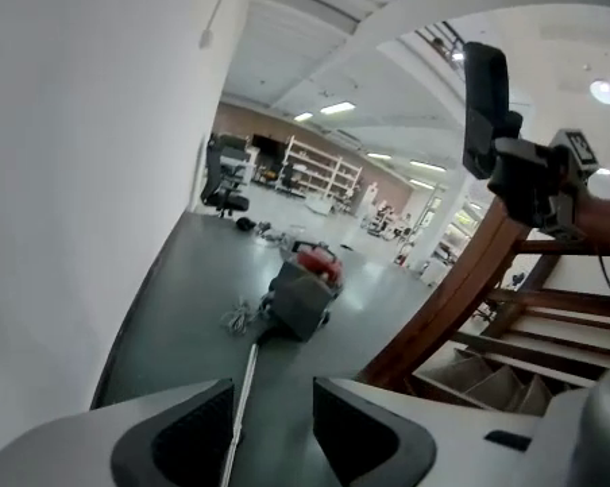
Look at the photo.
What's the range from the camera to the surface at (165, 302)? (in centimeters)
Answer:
84.2 centimeters.
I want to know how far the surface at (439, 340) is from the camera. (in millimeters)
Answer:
754 millimeters from the camera.
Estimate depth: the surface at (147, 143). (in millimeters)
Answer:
591 millimeters or so.
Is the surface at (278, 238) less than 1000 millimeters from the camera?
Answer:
Nope
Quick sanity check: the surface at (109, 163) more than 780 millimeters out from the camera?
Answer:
Nope
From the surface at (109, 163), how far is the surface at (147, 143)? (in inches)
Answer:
My estimate is 11.0 inches.
